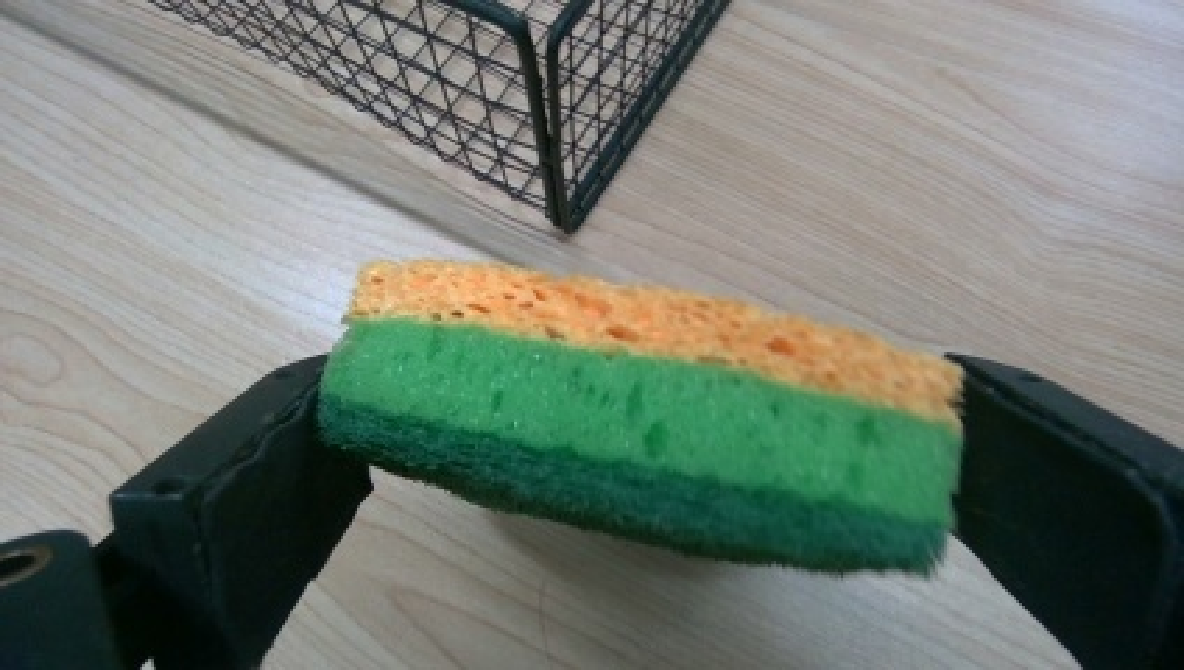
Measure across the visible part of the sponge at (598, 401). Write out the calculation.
Real size ≈ 7.0 cm
Edges: (343, 342), (952, 483)
Size in pixels = √((952 − 343)² + (483 − 342)²) = 625 px
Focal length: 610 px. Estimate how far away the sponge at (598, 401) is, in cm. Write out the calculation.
Distance = focal length × real size ÷ size in pixels = 610 × 7.0 ÷ 625 = 6.8 cm
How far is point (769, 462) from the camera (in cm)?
6.4
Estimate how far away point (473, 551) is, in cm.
15.6
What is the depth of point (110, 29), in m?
0.23
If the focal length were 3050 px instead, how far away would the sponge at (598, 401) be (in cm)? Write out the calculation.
Distance = focal length × real size ÷ size in pixels = 3050 × 7.0 ÷ 625 = 34.2 cm
